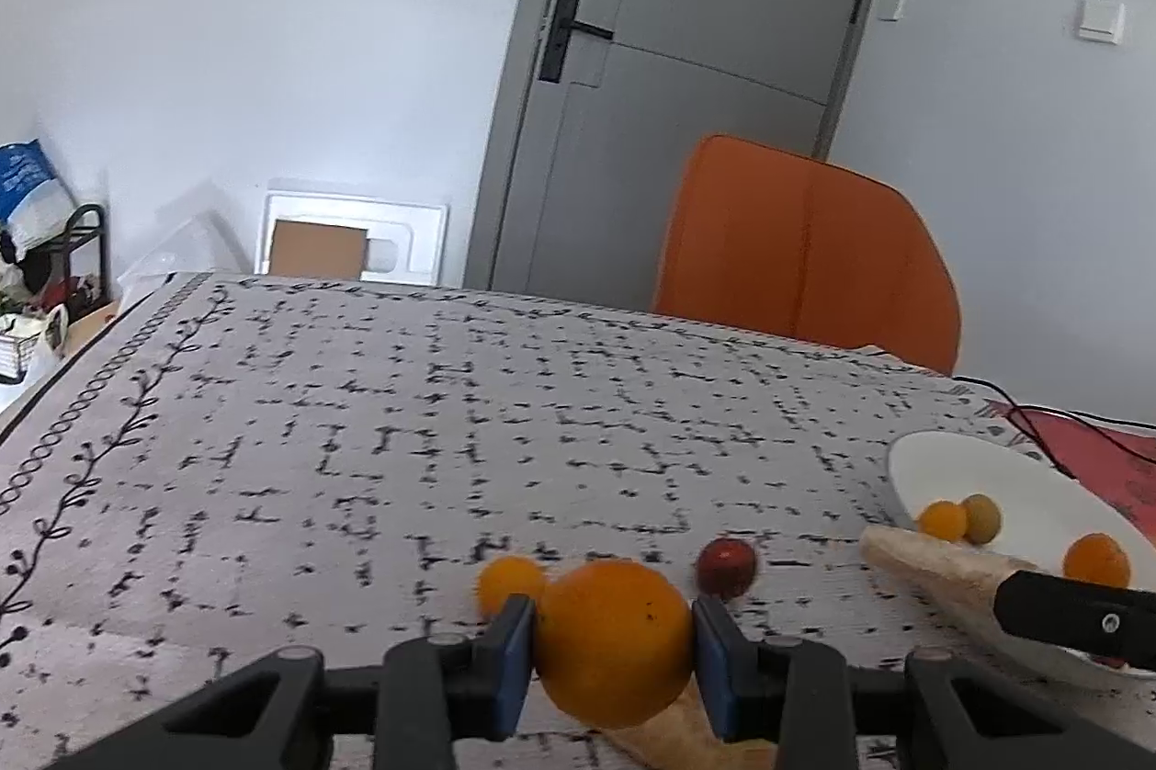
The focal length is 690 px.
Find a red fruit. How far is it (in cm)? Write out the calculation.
Pixel: (728, 562)
Edge pixels: (696, 568), (756, 568)
Apparent span = 756 − 696 = 60 px
Real span ≈ 2.4 cm
Distance = focal length × real span / apparent span = 690 × 2.4 / 60 = 27.6 cm
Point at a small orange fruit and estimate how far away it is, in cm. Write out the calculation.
Pixel: (509, 574)
Edge pixels: (477, 594), (542, 569)
Apparent span = √((542 − 477)² + (594 − 569)²) = 70 px
Real span ≈ 2.4 cm
Distance = focal length × real span / apparent span = 690 × 2.4 / 70 = 23.7 cm
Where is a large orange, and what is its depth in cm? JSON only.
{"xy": [611, 645], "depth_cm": 12.3}
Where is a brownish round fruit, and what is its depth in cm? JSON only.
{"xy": [983, 516], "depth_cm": 33.1}
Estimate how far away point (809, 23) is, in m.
1.50
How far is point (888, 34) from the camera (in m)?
1.42
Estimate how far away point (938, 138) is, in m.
1.27
